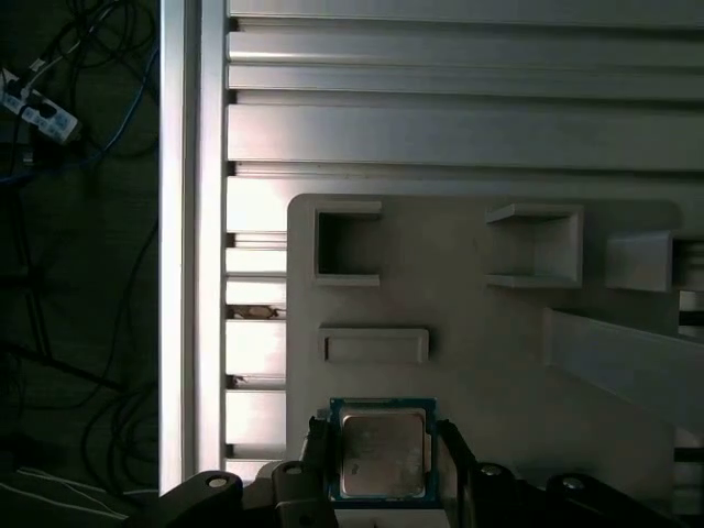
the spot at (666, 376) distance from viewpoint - 0.149 m
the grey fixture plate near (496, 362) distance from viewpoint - 0.238 m
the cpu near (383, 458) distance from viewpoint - 0.149 m
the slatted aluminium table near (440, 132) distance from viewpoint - 0.241 m
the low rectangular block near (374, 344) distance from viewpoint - 0.227 m
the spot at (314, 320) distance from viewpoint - 0.235 m
